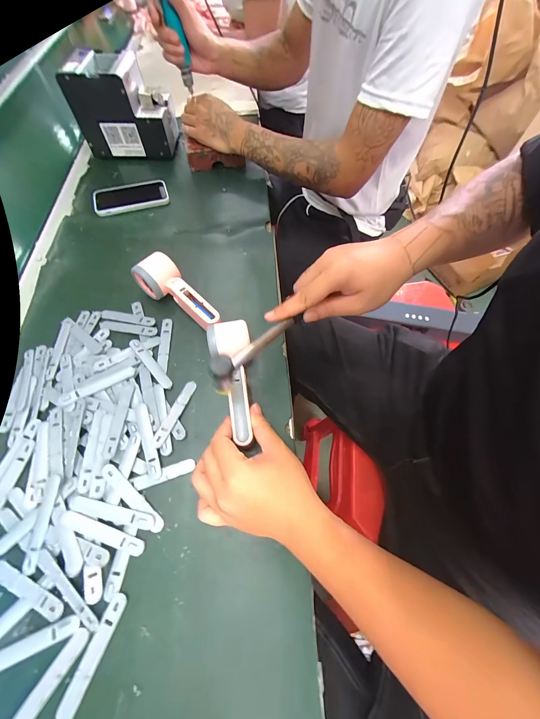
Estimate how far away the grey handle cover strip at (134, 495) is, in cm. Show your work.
Opposite edges: (103, 467), (162, 530)
Physical span ~ 9.7 cm
Span in pixels = sqrt((162 - 103)**2 + (530 - 467)**2) = 86 px
Focal length ~ 270 px
Distance = focal length * physical span / span in pixels = 270 * 9.7 / 86 = 30.5 cm
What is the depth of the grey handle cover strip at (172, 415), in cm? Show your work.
Opposite edges: (195, 382), (154, 447)
Physical span ~ 10.0 cm
Span in pixels = sqrt((195 - 154)**2 + (447 - 382)**2) = 77 px
Distance = focal length * physical span / span in pixels = 270 * 10.0 / 77 = 35.1 cm
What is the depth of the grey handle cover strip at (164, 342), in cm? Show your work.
Opposite edges: (168, 318), (162, 369)
Physical span ~ 7.6 cm
Span in pixels = sqrt((168 - 162)**2 + (369 - 318)**2) = 51 px
Distance = focal length * physical span / span in pixels = 270 * 7.6 / 51 = 40.2 cm
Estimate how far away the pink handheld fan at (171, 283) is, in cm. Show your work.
Opposite edges: (143, 259), (206, 330)
Physical span ~ 14.4 cm
Span in pixels = sqrt((206 - 143)**2 + (330 - 259)**2) = 95 px
Distance = focal length * physical span / span in pixels = 270 * 14.4 / 95 = 40.9 cm
